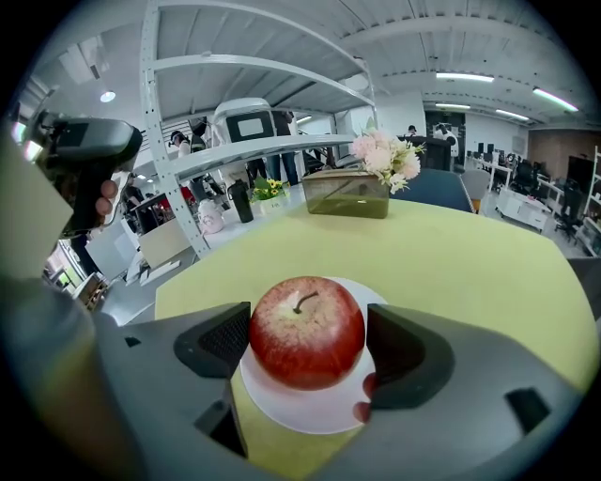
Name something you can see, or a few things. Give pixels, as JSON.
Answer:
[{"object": "red apple", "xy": [307, 332]}, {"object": "white plate", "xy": [310, 414]}]

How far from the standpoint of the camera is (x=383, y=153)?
0.672 ft

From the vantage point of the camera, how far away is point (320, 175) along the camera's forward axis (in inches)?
13.74

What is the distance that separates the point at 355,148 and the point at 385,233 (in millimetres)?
169

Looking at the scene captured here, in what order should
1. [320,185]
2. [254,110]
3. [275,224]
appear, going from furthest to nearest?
1. [254,110]
2. [275,224]
3. [320,185]

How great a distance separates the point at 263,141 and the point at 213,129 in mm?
286

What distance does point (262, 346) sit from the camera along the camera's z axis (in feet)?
0.199

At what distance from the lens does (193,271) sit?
0.260 metres

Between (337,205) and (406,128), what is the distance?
578.8 centimetres

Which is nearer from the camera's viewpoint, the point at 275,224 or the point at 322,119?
the point at 275,224

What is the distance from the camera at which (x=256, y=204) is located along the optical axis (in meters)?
0.762

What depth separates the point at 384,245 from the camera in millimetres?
226

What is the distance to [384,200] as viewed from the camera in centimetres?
27.6

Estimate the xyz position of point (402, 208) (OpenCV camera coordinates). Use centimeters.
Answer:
(26.0, -7.3, 33.0)

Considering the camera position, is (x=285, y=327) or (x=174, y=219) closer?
(x=285, y=327)

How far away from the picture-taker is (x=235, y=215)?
2.839 ft

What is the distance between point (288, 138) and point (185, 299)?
76.2cm

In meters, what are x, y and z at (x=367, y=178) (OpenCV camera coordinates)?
(0.130, -0.119, 0.267)
